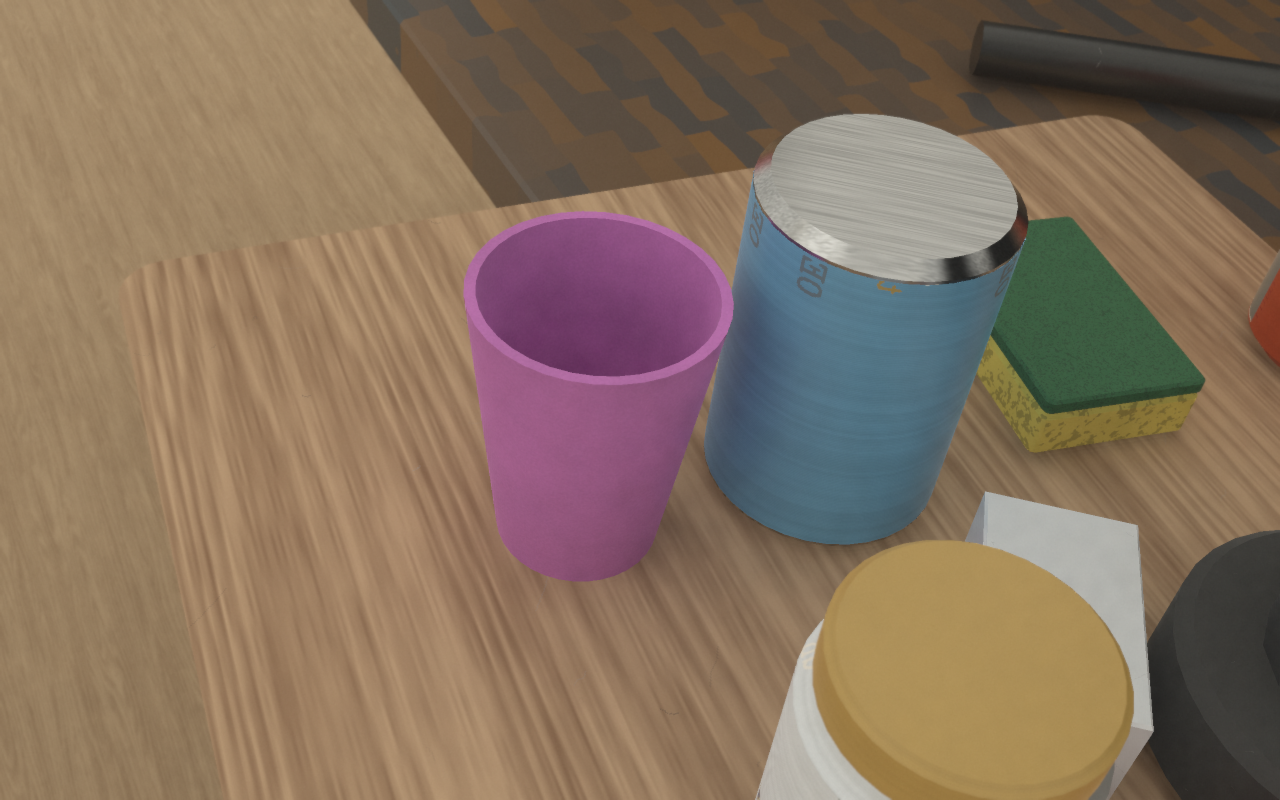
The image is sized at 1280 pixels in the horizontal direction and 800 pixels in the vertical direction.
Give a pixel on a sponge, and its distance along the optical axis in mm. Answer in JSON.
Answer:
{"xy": [1081, 349], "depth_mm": 451}

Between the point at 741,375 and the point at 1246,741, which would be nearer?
the point at 1246,741

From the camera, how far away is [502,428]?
35.2 centimetres

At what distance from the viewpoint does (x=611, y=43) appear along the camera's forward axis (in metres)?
0.62

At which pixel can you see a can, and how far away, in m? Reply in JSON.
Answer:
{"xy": [857, 323], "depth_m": 0.346}

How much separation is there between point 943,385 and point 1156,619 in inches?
4.16

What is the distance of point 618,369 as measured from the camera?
1.312ft

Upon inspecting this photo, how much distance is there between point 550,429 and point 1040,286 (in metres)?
0.22

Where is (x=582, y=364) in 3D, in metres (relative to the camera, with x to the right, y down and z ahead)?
(-0.017, -0.010, 0.400)

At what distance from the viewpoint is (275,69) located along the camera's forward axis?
222.7 centimetres

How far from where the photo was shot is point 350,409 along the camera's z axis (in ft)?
1.42

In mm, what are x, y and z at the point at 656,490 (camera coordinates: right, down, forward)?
(5, 25, 370)

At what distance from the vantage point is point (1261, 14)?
704mm

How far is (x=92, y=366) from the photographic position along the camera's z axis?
1693 mm

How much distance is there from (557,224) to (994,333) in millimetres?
169

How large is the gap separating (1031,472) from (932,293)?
12.8 cm

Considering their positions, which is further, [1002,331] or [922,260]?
[1002,331]

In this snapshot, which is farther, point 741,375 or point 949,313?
point 741,375

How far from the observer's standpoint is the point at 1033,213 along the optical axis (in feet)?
1.81
